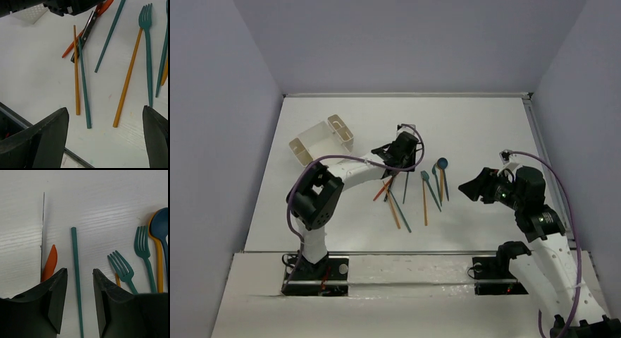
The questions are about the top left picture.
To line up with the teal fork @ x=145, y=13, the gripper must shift right.
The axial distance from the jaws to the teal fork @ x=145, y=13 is 22.3 cm.
